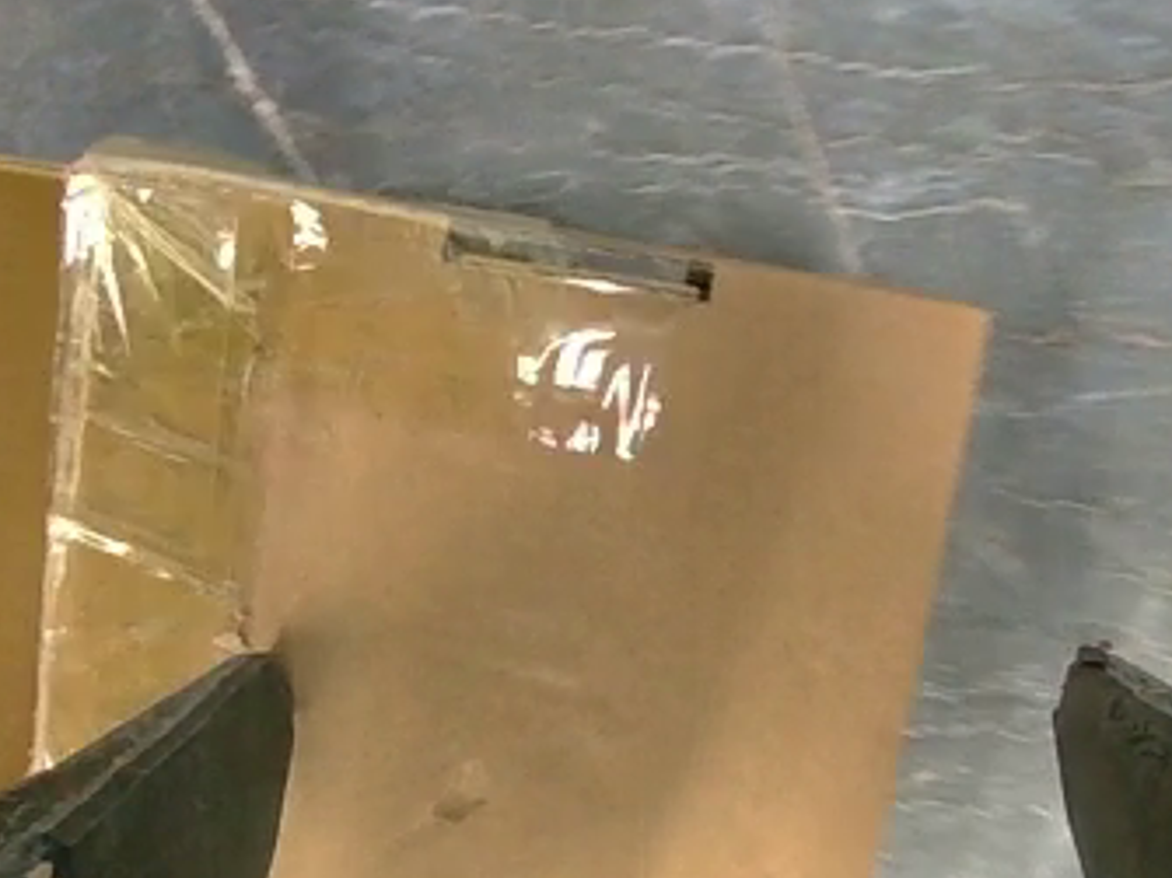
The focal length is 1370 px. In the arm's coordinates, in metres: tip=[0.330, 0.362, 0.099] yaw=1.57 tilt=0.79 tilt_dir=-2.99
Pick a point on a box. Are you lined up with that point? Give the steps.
Box: at (579, 515)
Spot straight below the gripper: (690, 668)
Error right in the image ≈ -0.012 m
Error up in the image ≈ 0.019 m
Image right, in the arm's axes = (cos(yaw), sin(yaw)) = (cos(1.57), sin(1.57)) = (0.001, 1.000)
Image up, in the arm's axes = (-sin(yaw), cos(yaw)) = (-1.000, 0.001)
Move = error right · image right + error up · image up = -0.012 · (0.001, 1.000) + 0.019 · (-1.000, 0.001) = (-0.019, -0.012) m
New position = tip + move = (0.330, 0.362) + (-0.019, -0.012) = (0.311, 0.350) m
Distance to move = √((-0.019)² + (-0.012)²) = 0.022 m
Lined up (within 0.02 m)? 0.022 ≥ 0.02, so no
